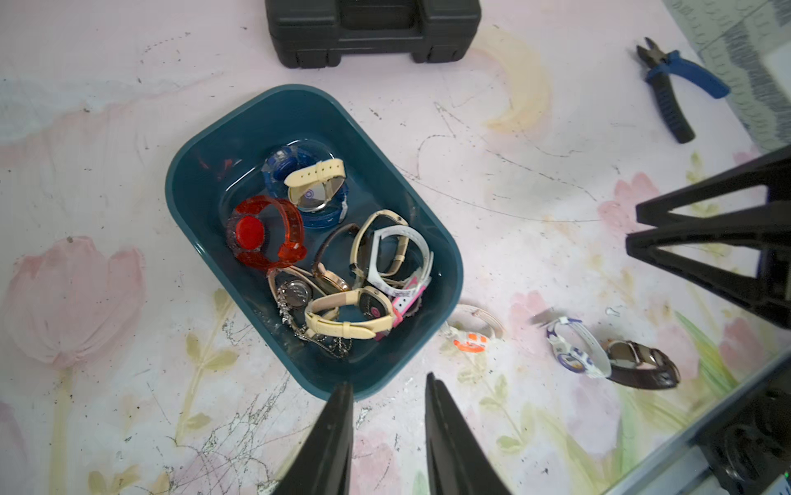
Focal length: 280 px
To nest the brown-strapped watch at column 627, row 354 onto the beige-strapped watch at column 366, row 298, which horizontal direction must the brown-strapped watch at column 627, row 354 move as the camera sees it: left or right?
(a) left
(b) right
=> (a) left
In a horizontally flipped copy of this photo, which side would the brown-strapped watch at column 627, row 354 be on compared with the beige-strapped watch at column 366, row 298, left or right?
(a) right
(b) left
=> (b) left
